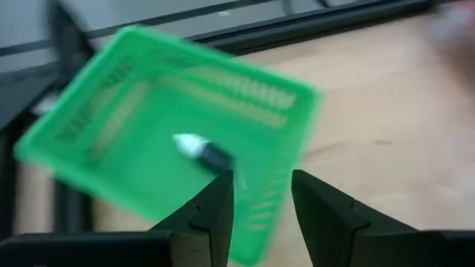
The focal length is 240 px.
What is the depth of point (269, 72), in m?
0.162
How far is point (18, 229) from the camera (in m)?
0.173
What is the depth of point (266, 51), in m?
0.237
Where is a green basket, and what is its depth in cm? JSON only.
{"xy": [160, 87], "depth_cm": 21.7}
